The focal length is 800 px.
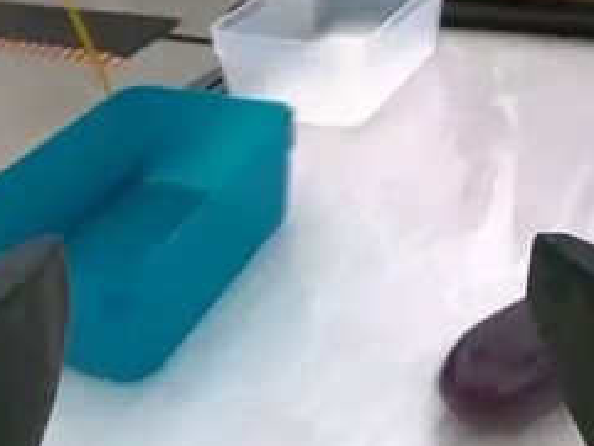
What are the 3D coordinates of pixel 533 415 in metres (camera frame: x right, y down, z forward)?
(0.095, 0.077, 0.344)

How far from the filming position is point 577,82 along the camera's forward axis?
60.9 cm

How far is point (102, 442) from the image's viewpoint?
1.162ft

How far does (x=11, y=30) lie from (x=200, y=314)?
3.310m

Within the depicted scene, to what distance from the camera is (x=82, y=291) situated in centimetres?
34.5

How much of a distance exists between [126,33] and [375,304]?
2962 millimetres

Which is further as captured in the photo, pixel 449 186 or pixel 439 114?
pixel 439 114

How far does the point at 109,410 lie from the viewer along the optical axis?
36.9 centimetres

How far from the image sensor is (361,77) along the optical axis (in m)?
0.560

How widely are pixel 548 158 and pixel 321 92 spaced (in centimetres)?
15.9

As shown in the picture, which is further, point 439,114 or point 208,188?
point 439,114

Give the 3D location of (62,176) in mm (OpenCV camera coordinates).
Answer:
(-140, -28, 465)

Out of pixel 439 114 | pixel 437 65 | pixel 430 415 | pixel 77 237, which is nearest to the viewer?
pixel 430 415

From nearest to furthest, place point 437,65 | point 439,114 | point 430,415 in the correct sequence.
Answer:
point 430,415, point 439,114, point 437,65

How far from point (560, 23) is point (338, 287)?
15.01 inches

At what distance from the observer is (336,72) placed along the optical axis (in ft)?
1.827

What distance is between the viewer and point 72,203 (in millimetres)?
475

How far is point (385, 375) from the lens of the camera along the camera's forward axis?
14.82 inches

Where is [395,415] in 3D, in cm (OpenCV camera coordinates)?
(4.1, 8.1, 35.7)

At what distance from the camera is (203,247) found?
0.396 meters

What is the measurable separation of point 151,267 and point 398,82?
0.332m

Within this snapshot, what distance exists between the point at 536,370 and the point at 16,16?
142.95 inches

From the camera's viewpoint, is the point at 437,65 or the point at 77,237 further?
the point at 437,65
